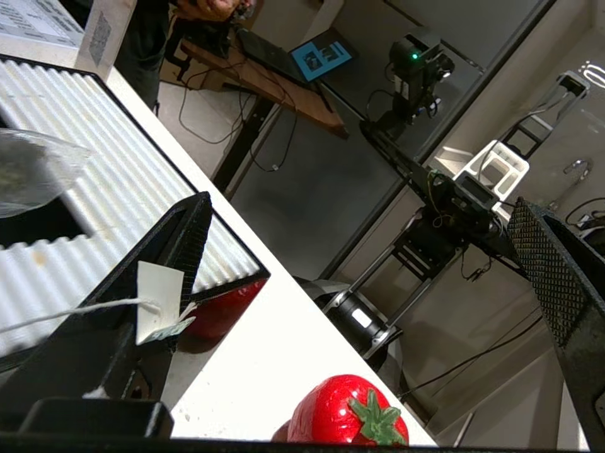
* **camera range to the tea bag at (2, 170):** 120 mm
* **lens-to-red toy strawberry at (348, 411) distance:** 235 mm
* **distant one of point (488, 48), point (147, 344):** Point (488, 48)
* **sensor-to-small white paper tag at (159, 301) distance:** 85 mm
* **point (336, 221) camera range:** 1500 mm
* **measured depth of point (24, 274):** 98 mm
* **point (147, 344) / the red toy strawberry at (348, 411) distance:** 186 mm
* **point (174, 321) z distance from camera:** 91 mm
